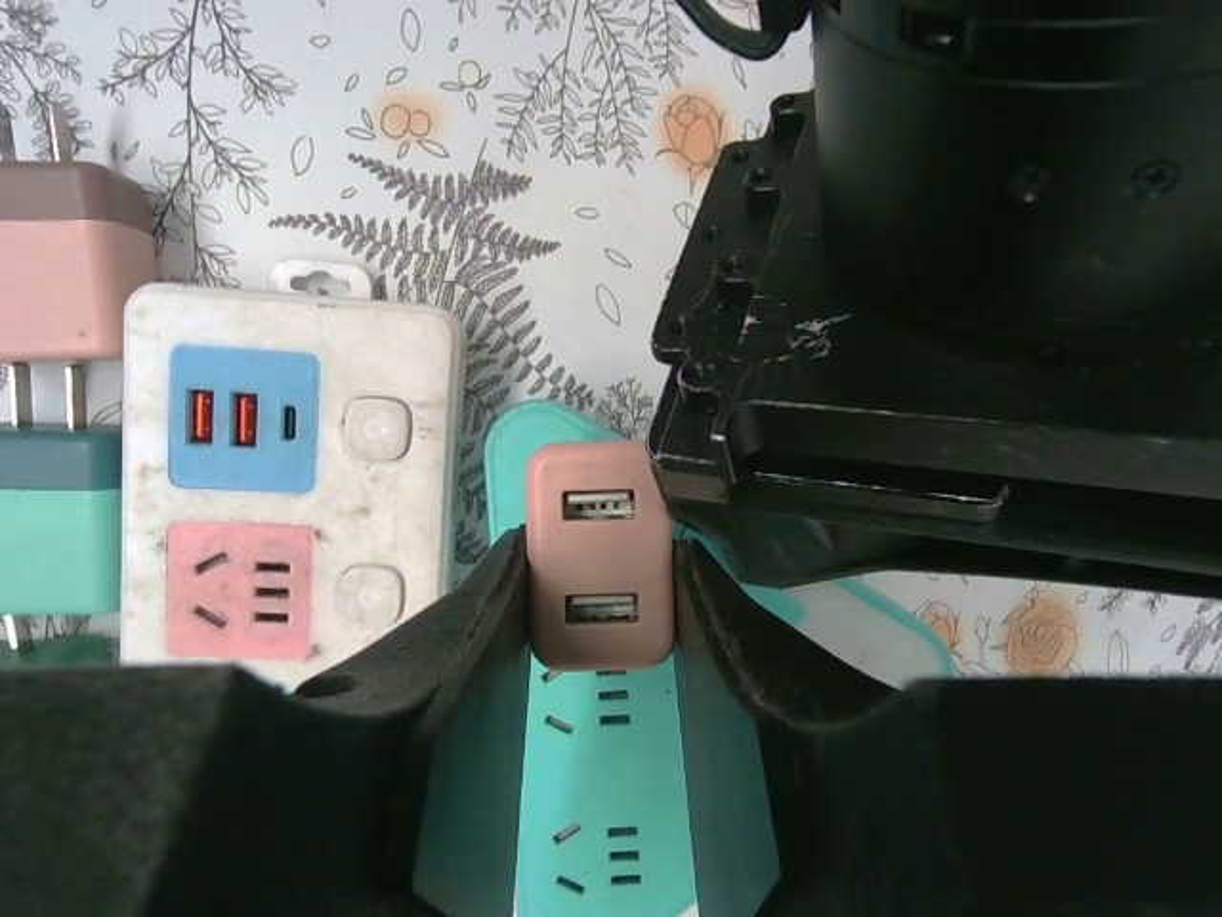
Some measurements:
**Question:** For a time-of-flight sensor at the lens, would the pink plug or the teal socket return its echo earlier? Answer the pink plug or the teal socket.
**Answer:** The pink plug.

**Question:** Starting at the camera, which would the arm touch after the shorter straight move, the teal socket or the pink plug?
**Answer:** The pink plug.

